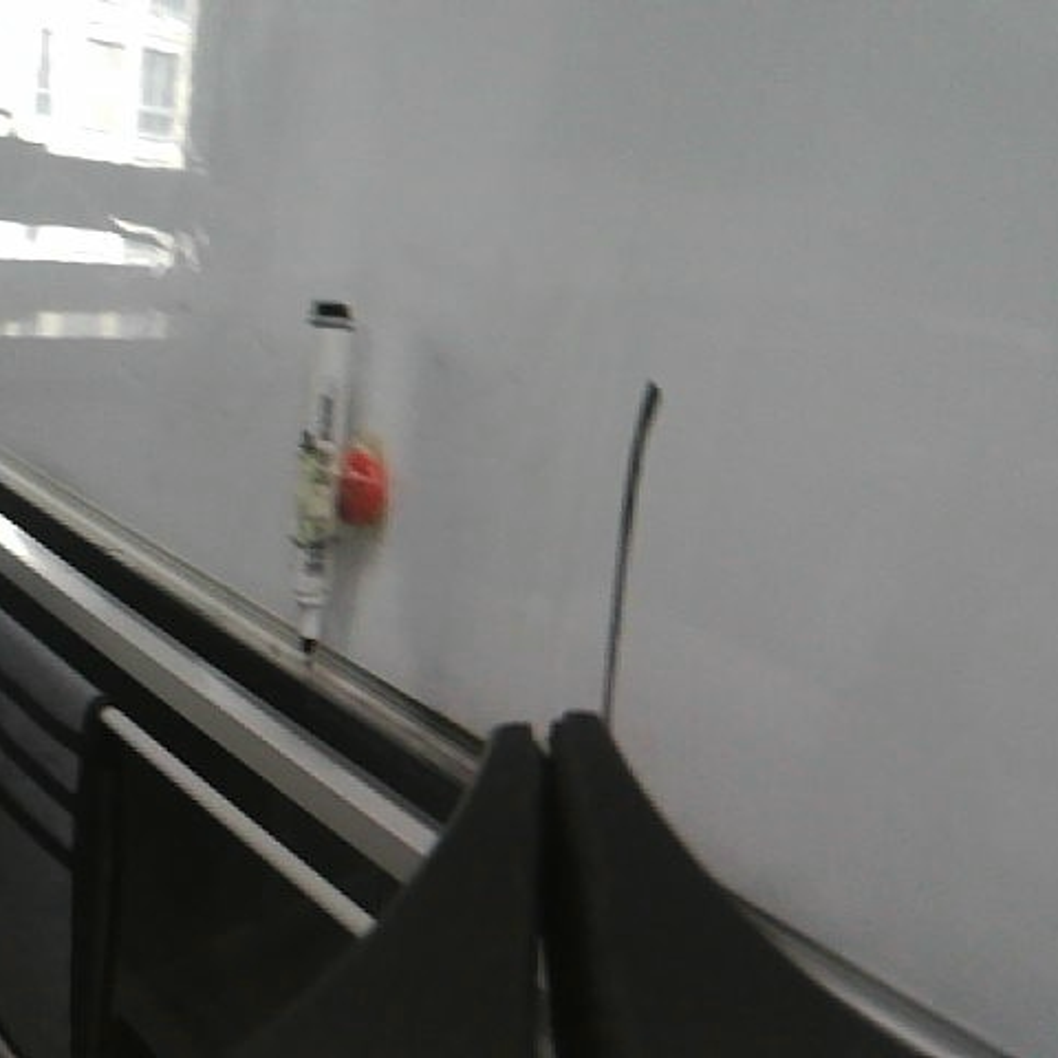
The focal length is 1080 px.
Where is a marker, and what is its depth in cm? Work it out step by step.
Pixel: (327, 402)
Edge pixels: (311, 649), (331, 303)
Apparent span = √((331 - 311)² + (649 - 303)²) = 347 px
True span ≈ 13.8 cm
Depth = focal length · true span / apparent span = 1080 · 13.8 / 347 = 43.0 cm
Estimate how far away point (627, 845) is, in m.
0.085
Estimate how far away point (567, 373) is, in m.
0.340
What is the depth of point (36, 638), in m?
0.664
